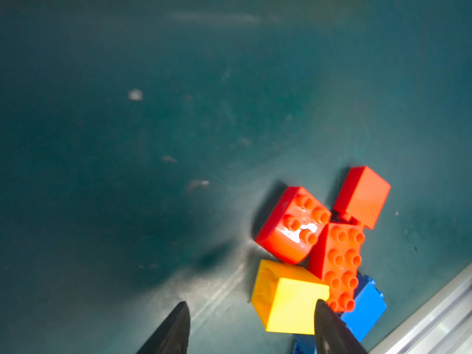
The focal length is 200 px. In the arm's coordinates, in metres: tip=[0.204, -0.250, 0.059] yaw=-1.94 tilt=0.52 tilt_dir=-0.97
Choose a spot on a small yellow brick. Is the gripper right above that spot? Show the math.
Small yellow brick: pixel (289, 289)
Spot straight below the gripper: (231, 256)
Gap right in the image ≈ 0.029 m
Gap up in the image ≈ -0.011 m
Image right, in the arm's axes = (cos(yaw), sin(yaw)) = (cos(-1.94), sin(-1.94)) = (-0.361, -0.933)
Image up, in the arm's axes = (-sin(yaw), cos(yaw)) = (0.933, -0.361)
Move = gap right * image right + gap up * image up = 0.029 * (-0.361, -0.933) + (-0.011) * (0.933, -0.361) = (-0.021, -0.023) m
Goal = tip + move = (0.204, -0.250) + (-0.021, -0.023) = (0.183, -0.273) m
Distance to move = sqrt((-0.021)^2 + (-0.023)^2) = 0.031 m
Lined up (within 0.02 m)? 0.031 >= 0.02, so no
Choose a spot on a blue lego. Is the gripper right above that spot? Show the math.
Blue lego: pixel (360, 320)
Spot straight below the gripper: (231, 256)
Gap right in the image ≈ 0.104 m
Gap up in the image ≈ -0.057 m
Image right, in the arm's axes = (cos(yaw), sin(yaw)) = (cos(-1.94), sin(-1.94)) = (-0.361, -0.933)
Image up, in the arm's axes = (-sin(yaw), cos(yaw)) = (0.933, -0.361)
Move = gap right * image right + gap up * image up = 0.104 * (-0.361, -0.933) + (-0.057) * (0.933, -0.361) = (-0.091, -0.076) m
Goal = tip + move = (0.204, -0.250) + (-0.091, -0.076) = (0.113, -0.326) m
Distance to move = sqrt((-0.091)^2 + (-0.076)^2) = 0.119 m
Lined up (within 0.02 m)? 0.119 >= 0.02, so no
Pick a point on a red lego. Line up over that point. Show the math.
Red lego: pixel (299, 218)
Spot straight below the gripper: (231, 256)
Gap right in the image ≈ 0.042 m
Gap up in the image ≈ 0.027 m
Image right, in the arm's axes = (cos(yaw), sin(yaw)) = (cos(-1.94), sin(-1.94)) = (-0.361, -0.933)
Image up, in the arm's axes = (-sin(yaw), cos(yaw)) = (0.933, -0.361)
Move = gap right * image right + gap up * image up = 0.042 * (-0.361, -0.933) + 0.027 * (0.933, -0.361) = (0.010, -0.049) m
Goal = tip + move = (0.204, -0.250) + (0.010, -0.049) = (0.214, -0.299) m
Distance to move = sqrt(0.010^2 + (-0.049)^2) = 0.050 m
Lined up to begin with (within 0.02 m)? 0.050 >= 0.02, so no
